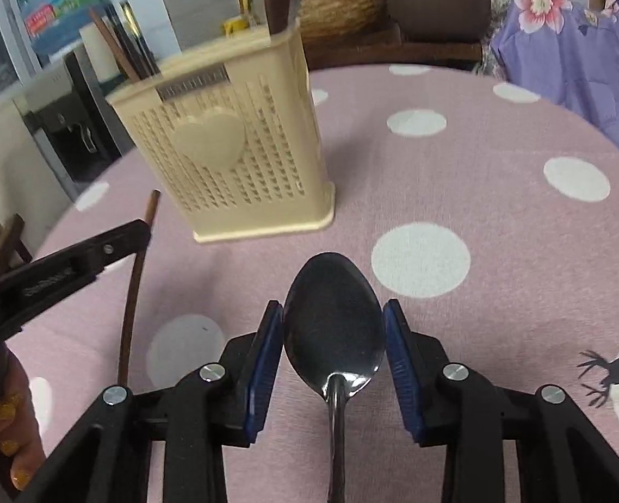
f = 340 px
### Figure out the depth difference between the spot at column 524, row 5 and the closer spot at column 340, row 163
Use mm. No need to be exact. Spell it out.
one hundred sixteen millimetres

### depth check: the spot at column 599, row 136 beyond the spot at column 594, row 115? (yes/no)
no

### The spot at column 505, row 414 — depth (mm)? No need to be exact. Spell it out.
sixty-five millimetres

